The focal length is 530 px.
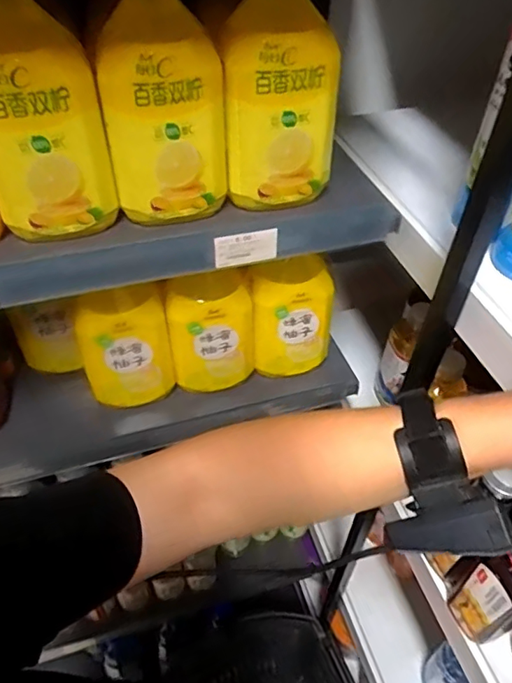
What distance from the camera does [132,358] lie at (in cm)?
57.6

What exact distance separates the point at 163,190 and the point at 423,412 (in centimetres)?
26.8

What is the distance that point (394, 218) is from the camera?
488 millimetres

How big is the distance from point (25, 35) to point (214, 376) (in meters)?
0.370

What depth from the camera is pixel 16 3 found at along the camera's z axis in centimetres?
36.7

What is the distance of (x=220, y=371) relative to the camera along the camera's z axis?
61.6cm

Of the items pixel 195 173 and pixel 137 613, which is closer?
pixel 195 173

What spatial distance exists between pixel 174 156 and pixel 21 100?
0.115 m

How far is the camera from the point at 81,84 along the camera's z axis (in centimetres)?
36.4

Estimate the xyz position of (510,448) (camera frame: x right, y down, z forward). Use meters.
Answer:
(0.147, 0.062, 0.311)

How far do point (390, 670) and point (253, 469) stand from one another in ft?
2.769

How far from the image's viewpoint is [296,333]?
2.003 feet

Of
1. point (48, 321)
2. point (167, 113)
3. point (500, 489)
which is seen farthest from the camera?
point (48, 321)

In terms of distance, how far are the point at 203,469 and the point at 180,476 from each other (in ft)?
0.051

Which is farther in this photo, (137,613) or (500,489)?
(137,613)

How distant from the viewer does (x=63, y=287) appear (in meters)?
0.429

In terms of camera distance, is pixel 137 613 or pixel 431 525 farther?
pixel 137 613

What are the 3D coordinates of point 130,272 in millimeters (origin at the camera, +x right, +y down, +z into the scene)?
(-104, -57, 439)

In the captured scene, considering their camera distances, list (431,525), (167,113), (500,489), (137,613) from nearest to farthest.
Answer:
(431,525) < (167,113) < (500,489) < (137,613)

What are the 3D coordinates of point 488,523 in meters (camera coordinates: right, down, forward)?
(0.134, 0.104, 0.310)

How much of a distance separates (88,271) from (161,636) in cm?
94.6

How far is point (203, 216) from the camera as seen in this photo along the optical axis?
1.561ft

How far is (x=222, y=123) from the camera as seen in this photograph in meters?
0.417
